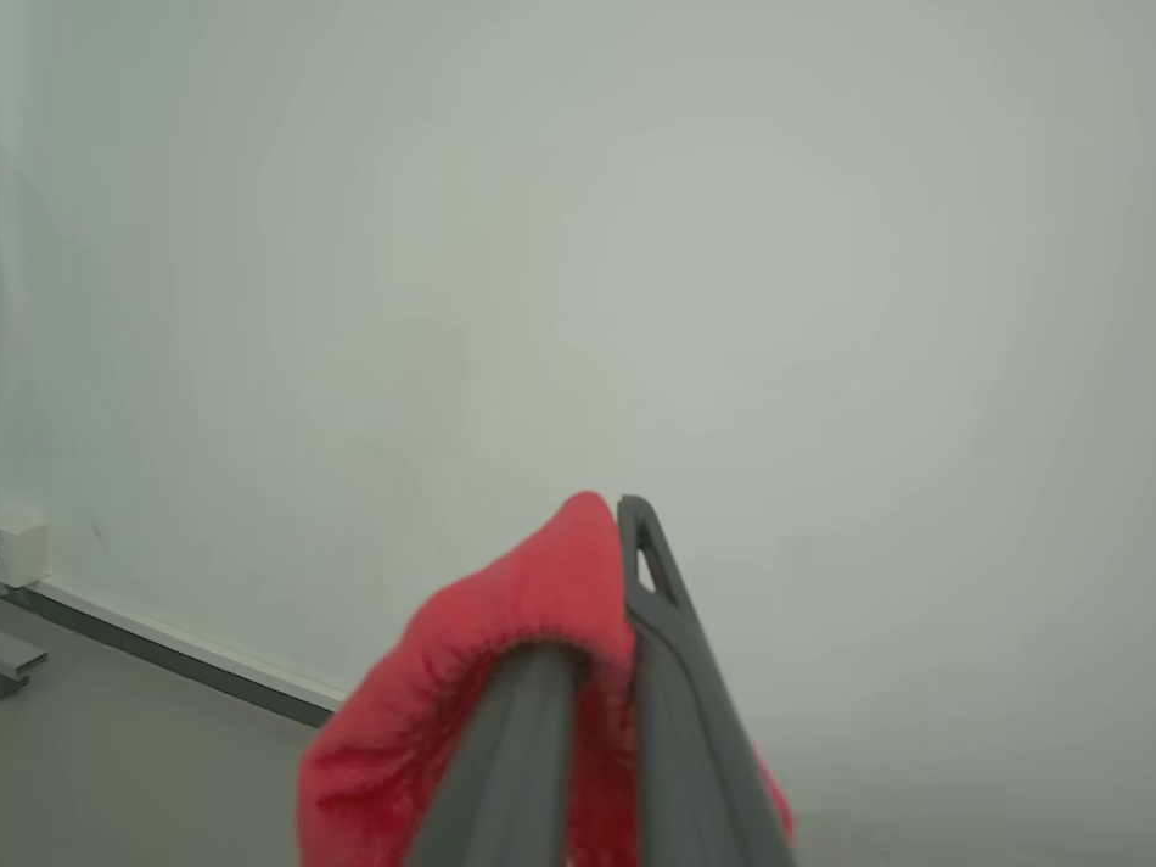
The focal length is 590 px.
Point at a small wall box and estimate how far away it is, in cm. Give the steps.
Position in the image: (10, 548)
Endpoints: (9, 503), (11, 587)
Size in pixels = √((11 - 9)² + (587 - 503)²) = 84 px
Real size ≈ 12.1 cm
Distance from the camera = focal length · real size / size in pixels = 590 · 12.1 / 84 = 85.0 cm
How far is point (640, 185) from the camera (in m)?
0.559
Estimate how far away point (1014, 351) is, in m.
0.523
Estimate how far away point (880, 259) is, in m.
0.530
